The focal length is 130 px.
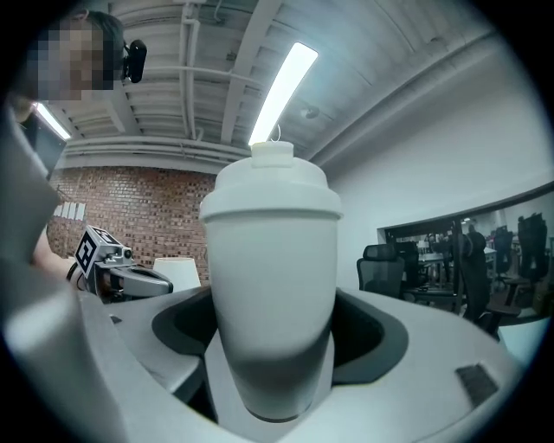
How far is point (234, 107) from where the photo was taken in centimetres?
115.6

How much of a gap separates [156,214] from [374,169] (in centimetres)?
317.7

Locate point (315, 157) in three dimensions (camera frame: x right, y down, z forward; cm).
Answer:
(61.1, -97.0, 185.1)

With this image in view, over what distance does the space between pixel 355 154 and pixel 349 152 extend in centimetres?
14.3

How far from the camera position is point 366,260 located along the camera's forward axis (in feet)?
4.09

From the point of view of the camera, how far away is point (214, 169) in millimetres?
2015

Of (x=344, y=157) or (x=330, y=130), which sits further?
(x=344, y=157)

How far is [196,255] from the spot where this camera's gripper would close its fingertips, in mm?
2017

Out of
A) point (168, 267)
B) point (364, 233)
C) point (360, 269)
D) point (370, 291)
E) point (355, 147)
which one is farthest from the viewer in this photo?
point (355, 147)

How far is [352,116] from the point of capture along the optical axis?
39.46 inches

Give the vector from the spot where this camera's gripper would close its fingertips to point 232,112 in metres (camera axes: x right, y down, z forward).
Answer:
(-0.497, -1.314, 1.104)

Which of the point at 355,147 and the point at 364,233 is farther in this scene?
the point at 355,147

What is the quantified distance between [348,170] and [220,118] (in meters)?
2.12

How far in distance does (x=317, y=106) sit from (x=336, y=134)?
1.898 ft

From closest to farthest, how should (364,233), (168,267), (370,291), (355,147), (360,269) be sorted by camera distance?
(168,267) < (370,291) < (360,269) < (364,233) < (355,147)

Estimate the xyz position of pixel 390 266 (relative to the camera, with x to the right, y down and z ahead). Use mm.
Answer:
(1162, 460, 1025)

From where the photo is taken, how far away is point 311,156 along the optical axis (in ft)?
5.46

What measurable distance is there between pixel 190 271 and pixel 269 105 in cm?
133.8

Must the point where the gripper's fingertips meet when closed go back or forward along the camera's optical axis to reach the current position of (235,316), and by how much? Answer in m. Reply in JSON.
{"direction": "back", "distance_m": 0.053}

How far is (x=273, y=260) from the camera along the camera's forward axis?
48 millimetres

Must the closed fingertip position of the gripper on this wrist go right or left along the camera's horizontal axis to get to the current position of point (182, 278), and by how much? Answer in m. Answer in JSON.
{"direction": "left", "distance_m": 0.295}

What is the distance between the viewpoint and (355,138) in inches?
49.15

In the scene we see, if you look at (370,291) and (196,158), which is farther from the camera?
(196,158)

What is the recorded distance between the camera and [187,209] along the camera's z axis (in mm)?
1760

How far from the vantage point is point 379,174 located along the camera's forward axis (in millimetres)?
1384

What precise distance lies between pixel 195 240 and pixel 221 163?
4.423 feet

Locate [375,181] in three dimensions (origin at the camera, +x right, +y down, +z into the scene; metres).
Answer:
(1.314, -0.522, 1.442)
